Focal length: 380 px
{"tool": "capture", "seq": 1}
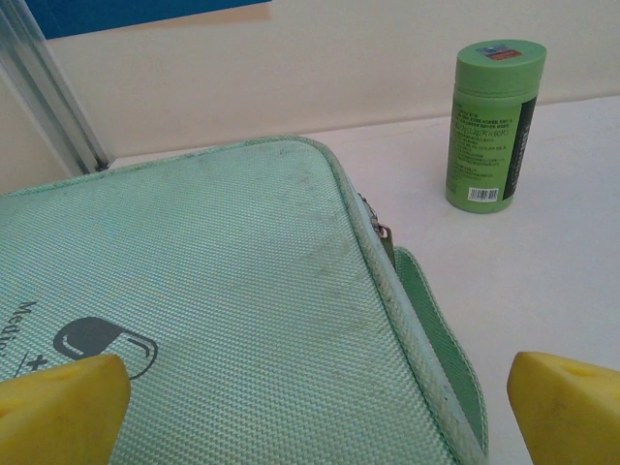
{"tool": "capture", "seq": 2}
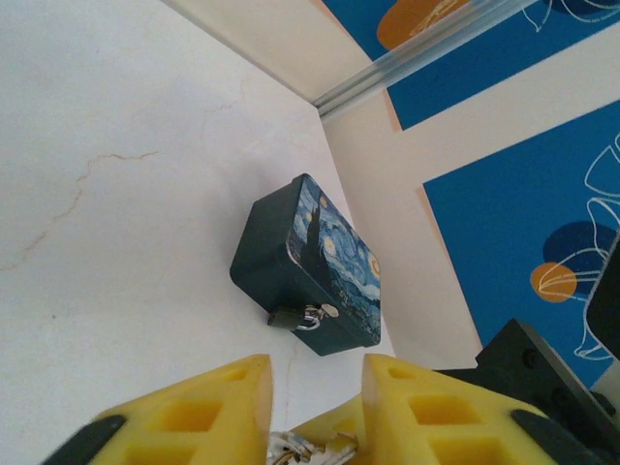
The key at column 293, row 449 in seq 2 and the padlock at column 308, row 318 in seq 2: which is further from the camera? the padlock
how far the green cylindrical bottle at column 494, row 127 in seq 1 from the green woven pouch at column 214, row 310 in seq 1 203 millimeters
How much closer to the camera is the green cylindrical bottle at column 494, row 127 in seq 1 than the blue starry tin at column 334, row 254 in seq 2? 172 millimeters
